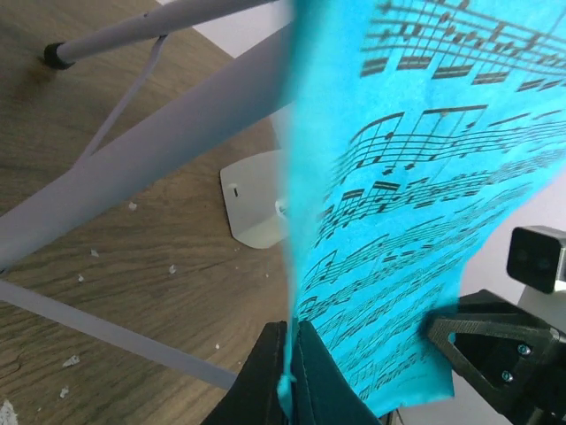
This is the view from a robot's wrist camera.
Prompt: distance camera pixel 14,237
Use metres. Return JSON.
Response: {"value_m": 0.137}

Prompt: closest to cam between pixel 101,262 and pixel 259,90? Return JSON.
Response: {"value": "pixel 259,90"}

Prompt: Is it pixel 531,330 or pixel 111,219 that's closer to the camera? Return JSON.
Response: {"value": "pixel 531,330"}

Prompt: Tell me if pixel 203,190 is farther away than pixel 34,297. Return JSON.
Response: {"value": true}

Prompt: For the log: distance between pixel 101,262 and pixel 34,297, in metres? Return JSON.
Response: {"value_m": 0.111}

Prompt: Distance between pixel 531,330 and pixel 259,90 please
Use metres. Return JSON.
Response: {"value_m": 0.231}

